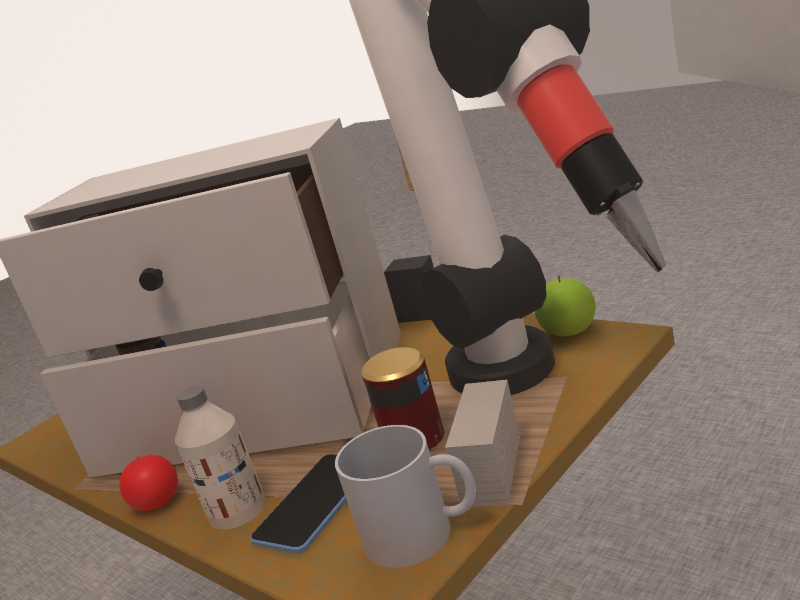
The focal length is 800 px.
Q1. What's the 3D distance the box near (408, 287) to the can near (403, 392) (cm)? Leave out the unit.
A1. 38.7

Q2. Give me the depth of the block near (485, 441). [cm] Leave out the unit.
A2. 77.8

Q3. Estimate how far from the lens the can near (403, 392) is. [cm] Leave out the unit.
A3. 88.4

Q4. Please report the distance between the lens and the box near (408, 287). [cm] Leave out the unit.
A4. 125.1

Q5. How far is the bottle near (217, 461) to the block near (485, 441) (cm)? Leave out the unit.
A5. 29.1

